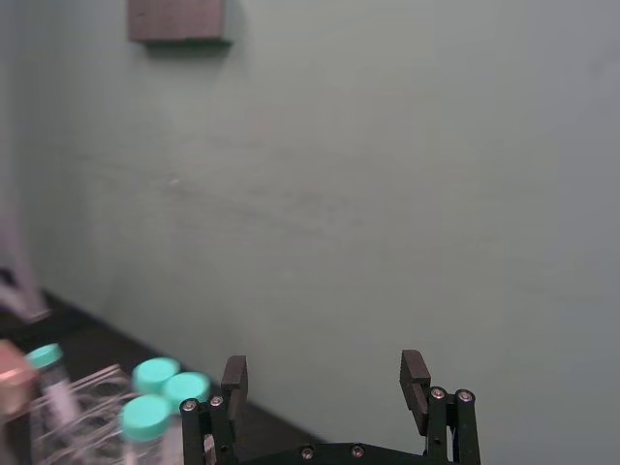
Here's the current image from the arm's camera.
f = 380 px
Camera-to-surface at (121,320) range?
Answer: 123 centimeters.
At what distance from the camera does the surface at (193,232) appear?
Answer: It's about 94 centimeters away.
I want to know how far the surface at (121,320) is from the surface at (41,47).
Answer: They're about 89 centimeters apart.
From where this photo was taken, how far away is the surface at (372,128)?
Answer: Its depth is about 62 centimeters.
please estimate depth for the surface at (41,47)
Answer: About 117 centimeters from the camera.
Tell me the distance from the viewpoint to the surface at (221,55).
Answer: Around 77 centimeters.
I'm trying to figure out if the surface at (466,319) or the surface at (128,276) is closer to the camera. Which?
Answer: The closer one is the surface at (466,319).
